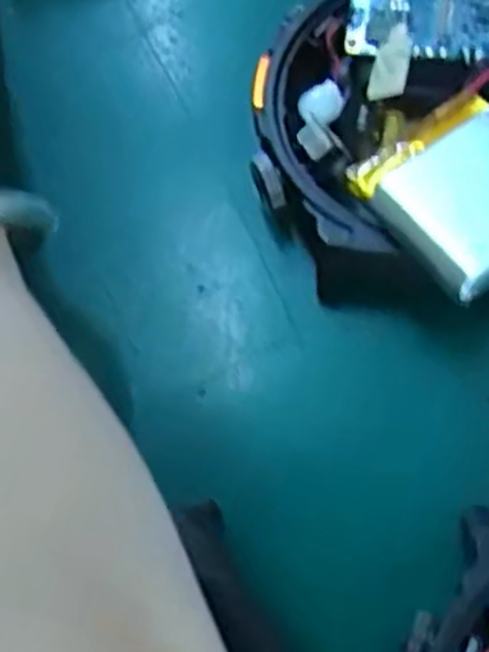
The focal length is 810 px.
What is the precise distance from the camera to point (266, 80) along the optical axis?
0.114 metres

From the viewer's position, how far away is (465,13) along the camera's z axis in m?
0.112

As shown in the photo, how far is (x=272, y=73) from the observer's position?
114 millimetres

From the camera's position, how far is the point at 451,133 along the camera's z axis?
101mm

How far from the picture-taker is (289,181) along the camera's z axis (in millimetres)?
107

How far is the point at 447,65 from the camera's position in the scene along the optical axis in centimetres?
11.4

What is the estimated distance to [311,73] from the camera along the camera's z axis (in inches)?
4.62
